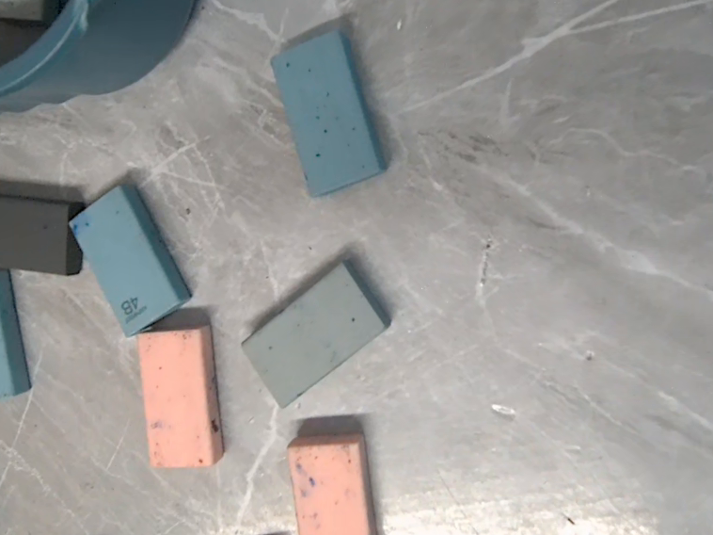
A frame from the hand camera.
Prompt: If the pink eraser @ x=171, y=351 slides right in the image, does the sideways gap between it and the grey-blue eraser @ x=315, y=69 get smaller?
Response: yes

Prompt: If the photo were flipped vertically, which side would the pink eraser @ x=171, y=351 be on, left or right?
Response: left

